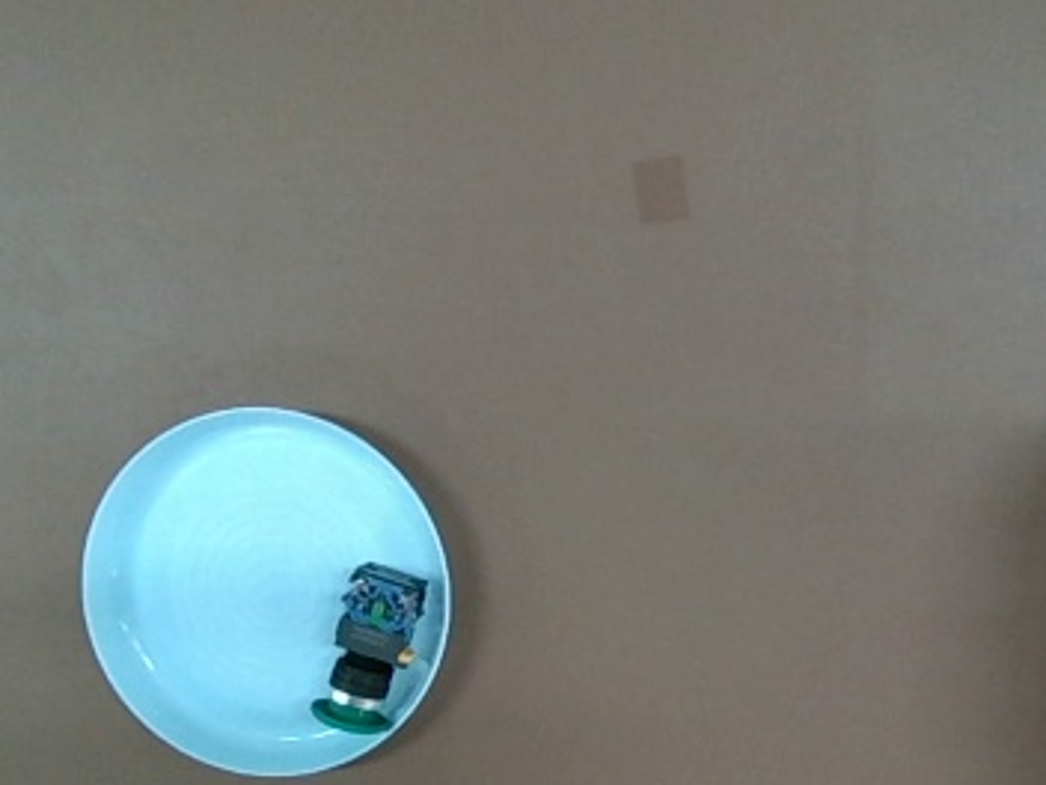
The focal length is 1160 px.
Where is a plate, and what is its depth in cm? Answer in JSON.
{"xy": [203, 605], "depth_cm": 58.4}
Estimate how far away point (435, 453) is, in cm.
57.0
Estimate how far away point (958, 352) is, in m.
0.549
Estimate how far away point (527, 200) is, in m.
0.552
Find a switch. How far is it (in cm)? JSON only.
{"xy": [378, 646], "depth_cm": 55.0}
